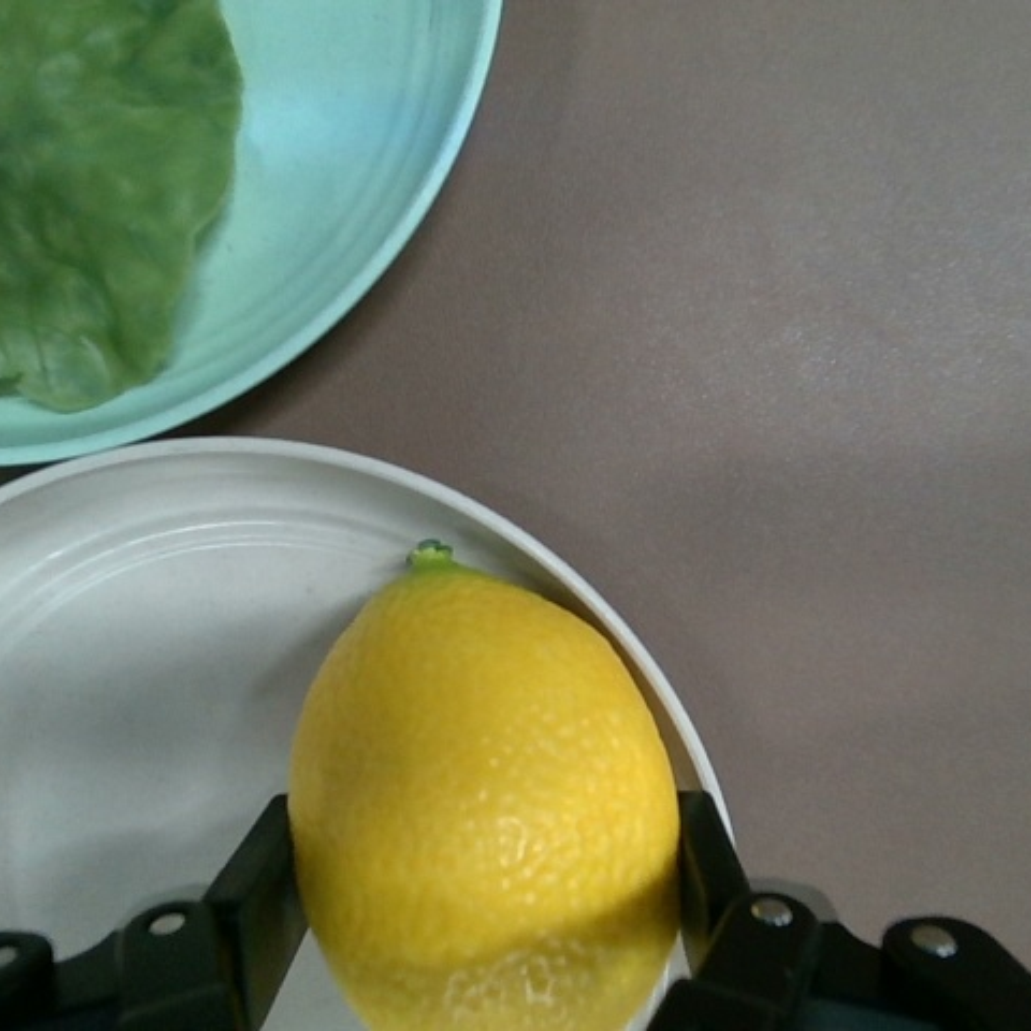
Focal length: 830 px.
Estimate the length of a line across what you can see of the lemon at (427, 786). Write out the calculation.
Actual size ≈ 6.2 cm
Edges: (291, 786), (673, 786)
Size in the image = 673 − 291 = 382 px
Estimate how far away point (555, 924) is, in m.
0.115
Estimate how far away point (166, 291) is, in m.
0.160
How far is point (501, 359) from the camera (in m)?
0.180
